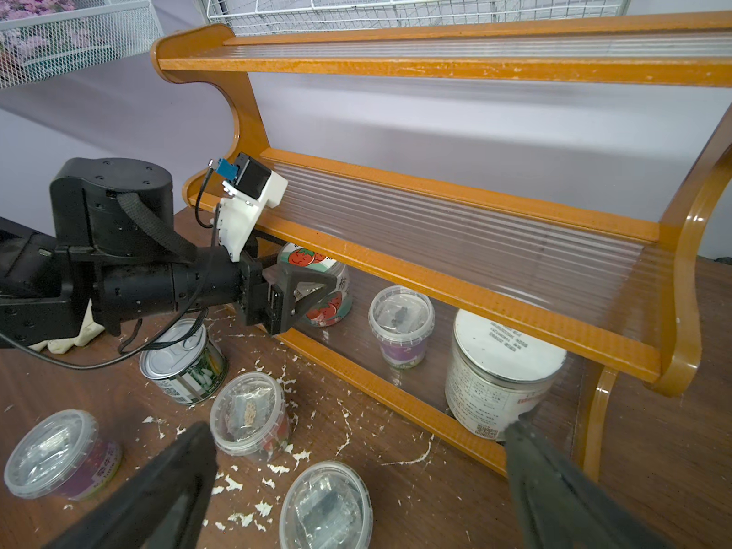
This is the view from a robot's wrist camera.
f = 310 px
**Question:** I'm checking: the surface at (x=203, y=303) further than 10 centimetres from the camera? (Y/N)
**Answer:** Y

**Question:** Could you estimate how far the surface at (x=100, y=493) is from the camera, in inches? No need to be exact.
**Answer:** 12 inches from the camera.

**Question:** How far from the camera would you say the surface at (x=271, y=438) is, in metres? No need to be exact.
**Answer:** Somewhere near 0.28 metres.

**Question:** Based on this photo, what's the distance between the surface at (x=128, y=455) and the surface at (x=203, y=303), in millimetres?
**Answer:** Straight line: 212 millimetres.

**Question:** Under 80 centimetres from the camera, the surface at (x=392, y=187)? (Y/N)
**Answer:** Y

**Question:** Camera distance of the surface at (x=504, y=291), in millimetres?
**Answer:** 242 millimetres from the camera.

